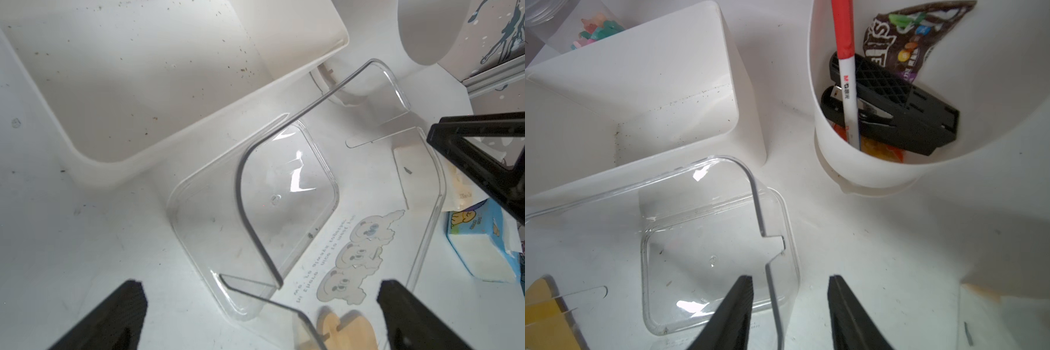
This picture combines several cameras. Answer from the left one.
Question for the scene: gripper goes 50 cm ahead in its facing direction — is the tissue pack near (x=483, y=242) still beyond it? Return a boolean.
False
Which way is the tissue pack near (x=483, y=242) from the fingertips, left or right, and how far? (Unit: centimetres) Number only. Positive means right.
32.4
